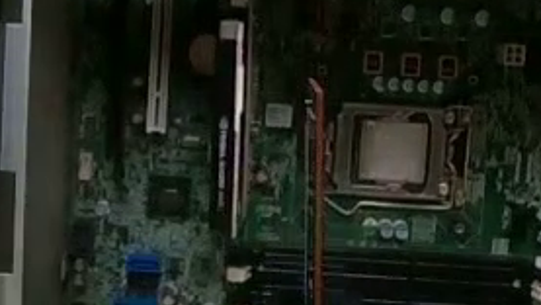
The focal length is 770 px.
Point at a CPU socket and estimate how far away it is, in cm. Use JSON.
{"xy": [391, 145], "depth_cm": 38.0}
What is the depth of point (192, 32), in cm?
37.7
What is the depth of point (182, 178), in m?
0.388
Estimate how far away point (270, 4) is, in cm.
38.1
